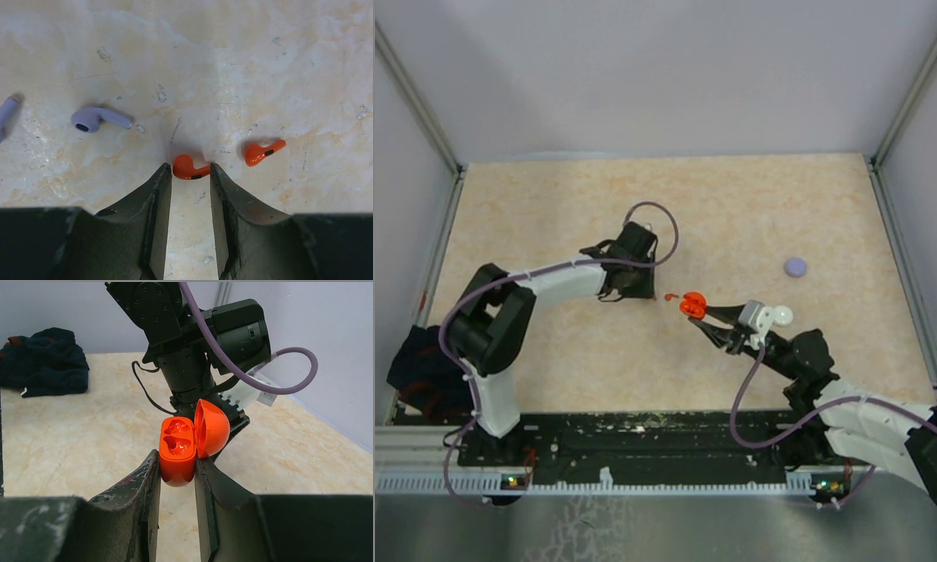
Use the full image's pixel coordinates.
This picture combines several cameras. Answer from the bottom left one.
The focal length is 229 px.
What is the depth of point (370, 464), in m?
0.507
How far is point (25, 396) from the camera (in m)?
0.455
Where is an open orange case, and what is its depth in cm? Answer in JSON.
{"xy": [175, 451], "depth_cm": 12.6}
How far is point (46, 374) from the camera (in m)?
0.469
